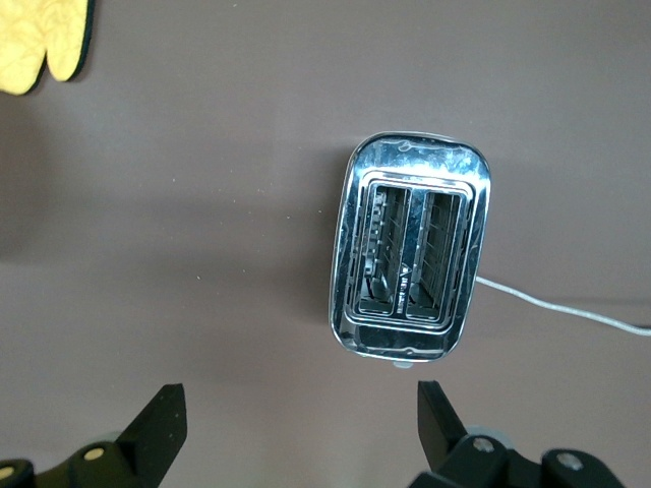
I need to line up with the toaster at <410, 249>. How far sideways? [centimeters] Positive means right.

10.1

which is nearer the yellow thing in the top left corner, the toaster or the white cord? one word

toaster

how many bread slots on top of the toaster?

two

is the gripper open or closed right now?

open, fingers apart

